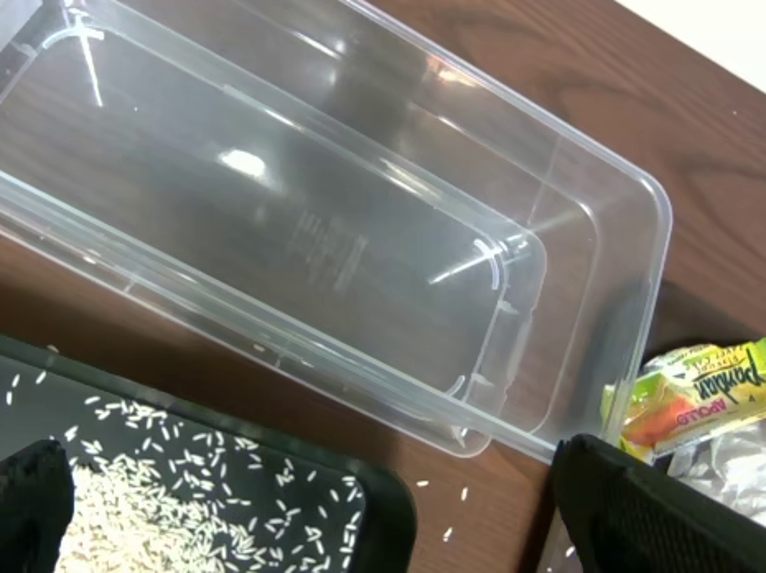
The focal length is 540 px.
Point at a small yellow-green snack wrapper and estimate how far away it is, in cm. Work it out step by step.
Pixel: (710, 389)
Edges: (698, 345), (729, 430)
Apparent size = √((729 - 698)² + (430 - 345)²) = 90 px
Physical size ≈ 5.1 cm
Depth = focal length × physical size / apparent size = 540 × 5.1 / 90 = 30.6 cm
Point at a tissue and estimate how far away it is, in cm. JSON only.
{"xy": [755, 468], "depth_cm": 29.7}
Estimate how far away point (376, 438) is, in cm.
28.1
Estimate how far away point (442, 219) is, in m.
0.311
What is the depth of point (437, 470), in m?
0.286
